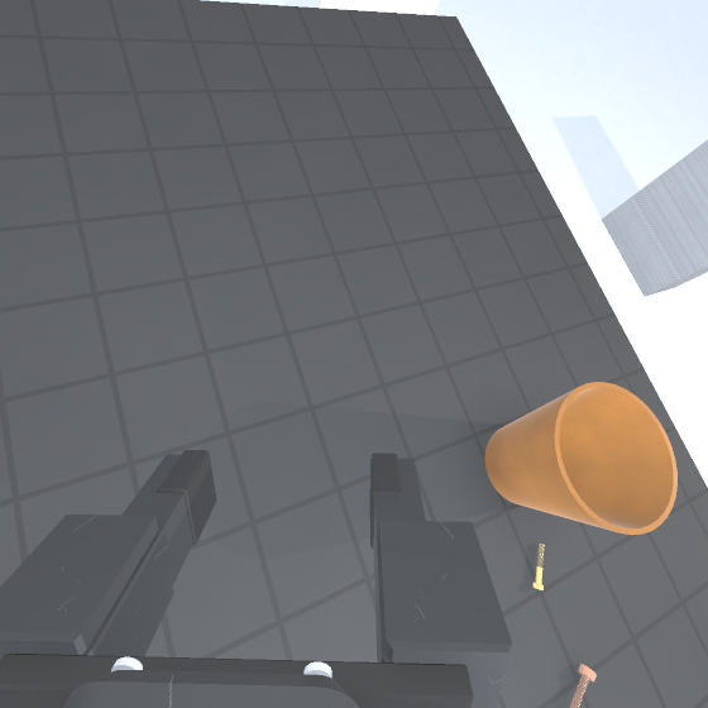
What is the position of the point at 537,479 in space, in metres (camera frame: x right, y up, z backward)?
(0.107, -0.073, -0.233)

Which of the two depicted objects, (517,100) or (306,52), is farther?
(517,100)

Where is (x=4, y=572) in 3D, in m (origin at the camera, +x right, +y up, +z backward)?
(-0.178, -0.111, -0.204)

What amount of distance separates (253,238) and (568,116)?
202.7cm

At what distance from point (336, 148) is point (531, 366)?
0.831 ft

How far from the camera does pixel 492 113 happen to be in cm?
42.9

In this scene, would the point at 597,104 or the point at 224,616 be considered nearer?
the point at 224,616

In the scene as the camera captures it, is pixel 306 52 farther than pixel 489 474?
Yes

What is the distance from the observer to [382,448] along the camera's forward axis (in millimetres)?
278

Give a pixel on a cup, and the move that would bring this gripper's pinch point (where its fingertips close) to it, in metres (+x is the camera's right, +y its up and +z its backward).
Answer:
[596, 460], offset (0.188, -0.029, -0.133)

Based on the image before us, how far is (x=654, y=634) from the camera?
28.9cm

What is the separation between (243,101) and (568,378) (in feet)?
1.199

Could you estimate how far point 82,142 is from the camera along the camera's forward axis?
0.954 ft

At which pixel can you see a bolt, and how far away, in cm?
(539,569), 27.6 cm

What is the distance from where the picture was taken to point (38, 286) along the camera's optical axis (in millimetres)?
252

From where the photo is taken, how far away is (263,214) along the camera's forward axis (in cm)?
31.2

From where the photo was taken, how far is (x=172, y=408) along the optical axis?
0.250 m

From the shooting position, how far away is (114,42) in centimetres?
32.6

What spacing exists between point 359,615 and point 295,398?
0.138 metres
